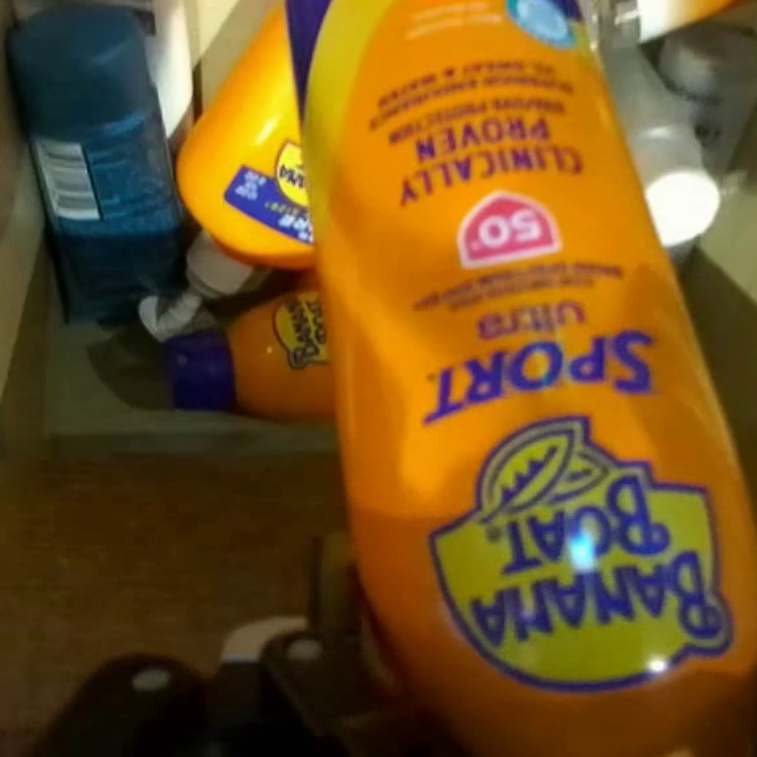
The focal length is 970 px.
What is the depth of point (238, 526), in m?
0.253
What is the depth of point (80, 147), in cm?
33.8
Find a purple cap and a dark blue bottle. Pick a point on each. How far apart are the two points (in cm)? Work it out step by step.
Purple cap: at (203, 371), depth ≈ 38.8 cm
Dark blue bottle: at (102, 151), depth ≈ 34.0 cm
Difference in the image plane ≈ 7.7 cm
Depth difference = 38.8 - 34.0 = 4.8 cm
Straight-line distance = √(difference in the image plane² + depth difference²) = √(7.7² + 4.8²) = 9.1 cm
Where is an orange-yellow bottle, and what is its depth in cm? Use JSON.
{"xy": [242, 160], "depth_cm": 35.1}
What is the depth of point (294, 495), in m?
0.261
